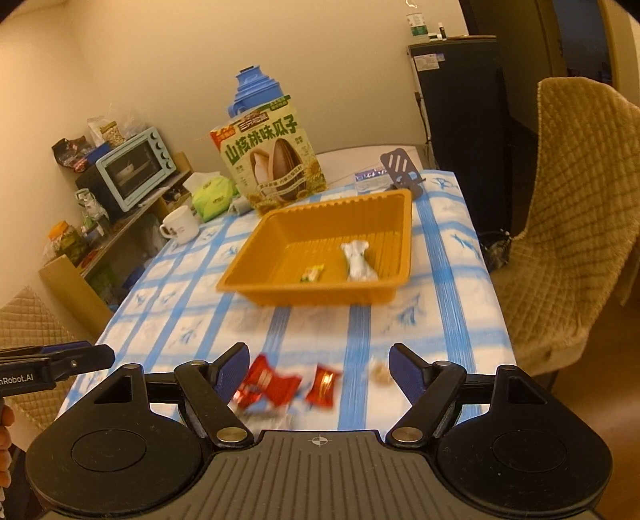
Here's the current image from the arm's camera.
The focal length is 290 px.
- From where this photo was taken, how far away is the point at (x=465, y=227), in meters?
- 0.459m
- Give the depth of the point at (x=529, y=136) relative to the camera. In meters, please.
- 2.220m
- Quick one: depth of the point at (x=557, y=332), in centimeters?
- 55.0cm
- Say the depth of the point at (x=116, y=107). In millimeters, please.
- 1154mm
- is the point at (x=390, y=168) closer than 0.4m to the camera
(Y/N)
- N
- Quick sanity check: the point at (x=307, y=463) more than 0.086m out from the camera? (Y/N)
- N
